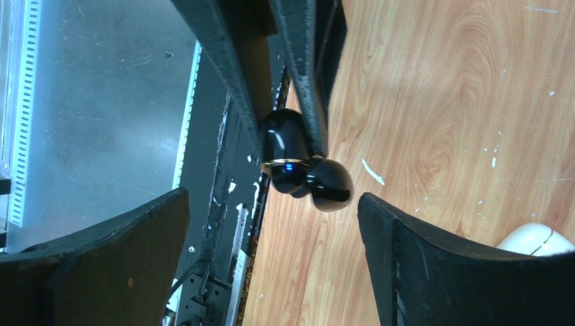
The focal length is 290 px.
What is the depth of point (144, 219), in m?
0.104
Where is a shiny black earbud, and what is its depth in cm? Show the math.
Location: (304, 174)
Opposite edges: (264, 122), (336, 209)
Apparent span = sqrt((336 - 264)^2 + (209 - 122)^2) = 113 px
True span ≈ 5.1 cm
Depth = focal length * true span / apparent span = 290 * 5.1 / 113 = 13.1 cm
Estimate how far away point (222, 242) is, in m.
0.374
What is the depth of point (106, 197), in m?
0.450
